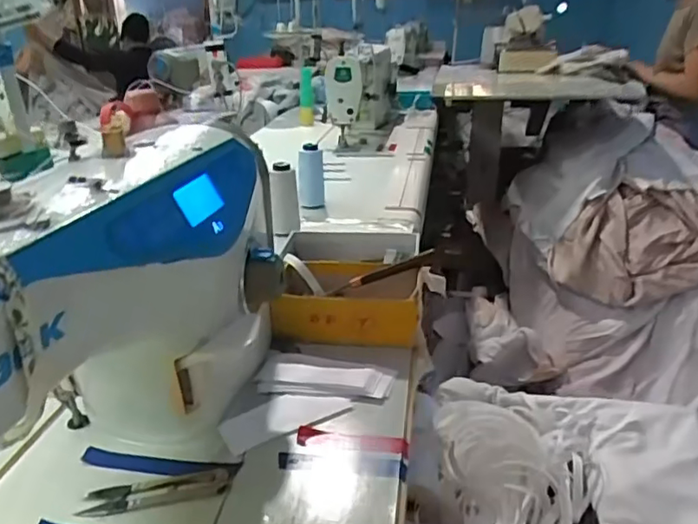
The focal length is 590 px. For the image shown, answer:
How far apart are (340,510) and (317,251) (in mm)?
390

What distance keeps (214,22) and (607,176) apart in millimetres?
1394

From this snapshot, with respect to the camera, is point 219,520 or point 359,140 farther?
point 359,140

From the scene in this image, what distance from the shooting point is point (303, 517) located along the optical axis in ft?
1.283

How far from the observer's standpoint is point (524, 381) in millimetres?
1592

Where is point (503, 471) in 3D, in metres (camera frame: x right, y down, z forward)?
(0.176, 0.240, 0.689)

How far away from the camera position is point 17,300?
25.1 centimetres

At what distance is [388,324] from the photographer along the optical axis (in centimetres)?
57.2

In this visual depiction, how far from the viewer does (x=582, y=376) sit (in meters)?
1.566

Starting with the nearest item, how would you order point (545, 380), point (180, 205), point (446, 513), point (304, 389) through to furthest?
point (180, 205), point (304, 389), point (446, 513), point (545, 380)

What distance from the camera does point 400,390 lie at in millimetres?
516

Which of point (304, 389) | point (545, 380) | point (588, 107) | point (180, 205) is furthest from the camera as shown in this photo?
point (588, 107)

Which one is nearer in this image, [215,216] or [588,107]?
[215,216]

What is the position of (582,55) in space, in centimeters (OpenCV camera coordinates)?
(82.1, -72.8, 214.1)

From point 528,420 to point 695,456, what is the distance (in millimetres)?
189

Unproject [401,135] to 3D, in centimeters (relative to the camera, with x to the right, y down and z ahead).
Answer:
(13.8, -33.4, 157.1)

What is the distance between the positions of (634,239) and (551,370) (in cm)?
39.6

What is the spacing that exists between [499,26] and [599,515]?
244.3 cm

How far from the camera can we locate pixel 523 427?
755mm

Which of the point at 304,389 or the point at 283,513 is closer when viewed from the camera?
the point at 283,513

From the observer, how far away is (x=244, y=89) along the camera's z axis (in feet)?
7.295

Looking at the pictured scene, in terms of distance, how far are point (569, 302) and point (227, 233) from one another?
4.410 feet

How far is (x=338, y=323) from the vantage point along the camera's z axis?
22.80 inches
